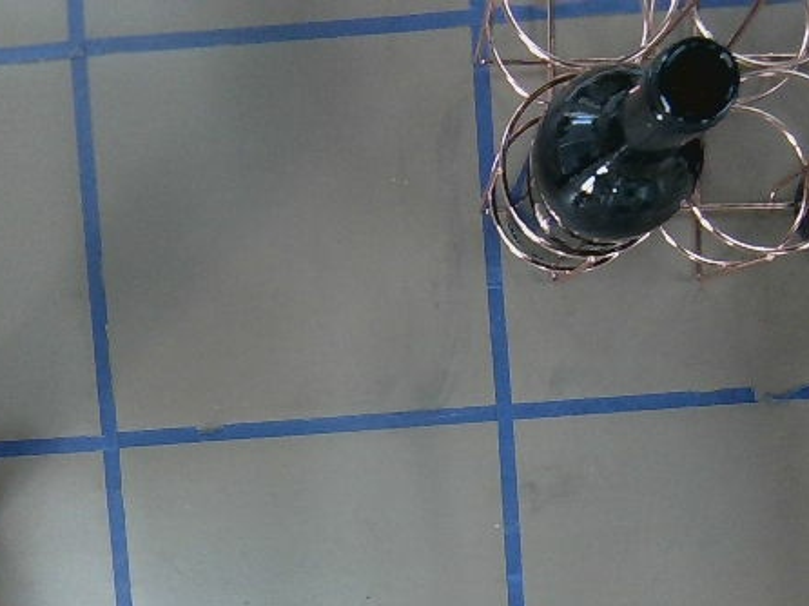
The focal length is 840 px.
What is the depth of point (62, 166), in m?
0.508
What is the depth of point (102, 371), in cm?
51.6
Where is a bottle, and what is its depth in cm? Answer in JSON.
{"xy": [617, 153], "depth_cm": 32.6}
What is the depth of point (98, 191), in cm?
50.8
